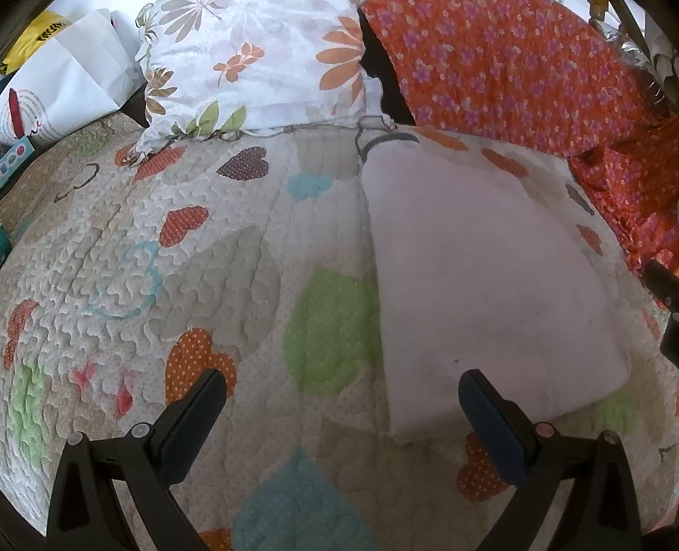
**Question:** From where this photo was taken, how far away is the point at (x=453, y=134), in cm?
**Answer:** 43 centimetres.

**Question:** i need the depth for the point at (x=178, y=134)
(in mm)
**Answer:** 355 millimetres.

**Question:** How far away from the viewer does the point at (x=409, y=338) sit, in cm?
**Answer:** 14 centimetres.

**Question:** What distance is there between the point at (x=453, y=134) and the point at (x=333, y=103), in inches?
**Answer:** 9 inches.

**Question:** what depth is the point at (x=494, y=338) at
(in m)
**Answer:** 0.14 metres.

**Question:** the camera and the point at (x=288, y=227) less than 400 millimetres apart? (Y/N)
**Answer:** Y.

